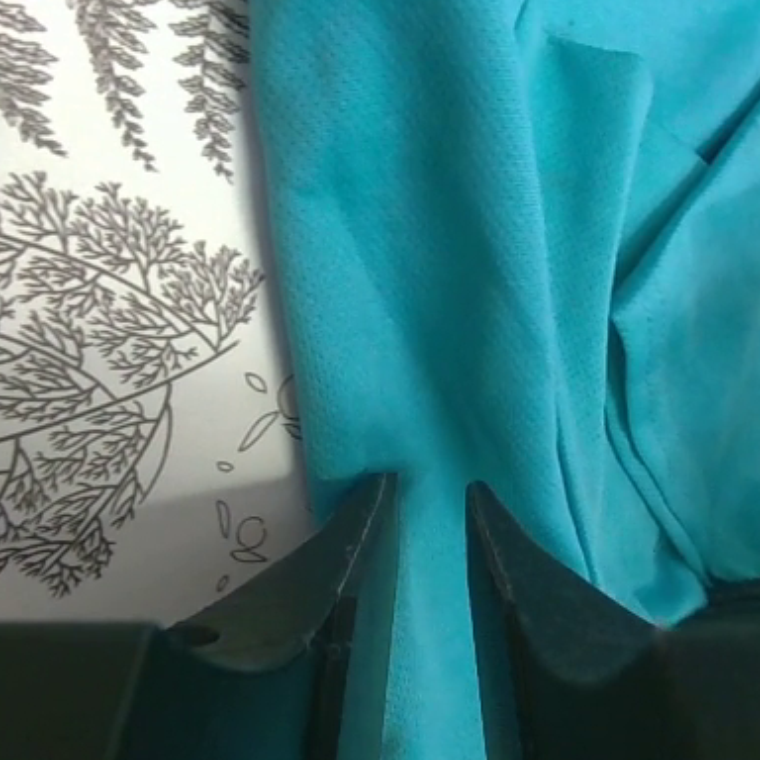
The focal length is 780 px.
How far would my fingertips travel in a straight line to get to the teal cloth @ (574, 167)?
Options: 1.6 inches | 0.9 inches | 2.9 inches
2.9 inches
